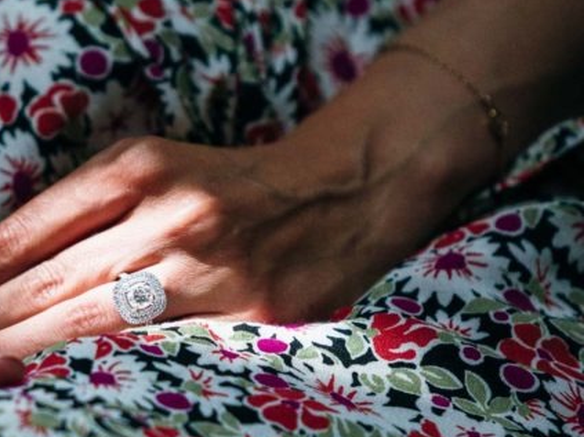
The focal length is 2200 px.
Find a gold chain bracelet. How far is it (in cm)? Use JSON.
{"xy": [467, 84], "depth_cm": 77.8}
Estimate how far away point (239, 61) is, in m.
0.757
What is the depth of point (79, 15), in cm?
73.4
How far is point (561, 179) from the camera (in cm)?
76.5
